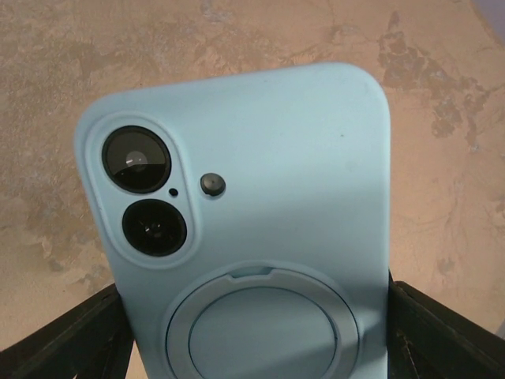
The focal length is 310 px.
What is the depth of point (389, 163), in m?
0.072
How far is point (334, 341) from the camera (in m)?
0.084
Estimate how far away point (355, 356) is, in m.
0.084
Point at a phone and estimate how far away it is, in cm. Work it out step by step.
Pixel: (237, 189)
Opposite edges: (95, 221), (388, 221)
Size in pixels = 388 − 95 = 293 px
True size ≈ 7.2 cm
Distance = focal length × true size / size in pixels = 310 × 7.2 / 293 = 7.6 cm
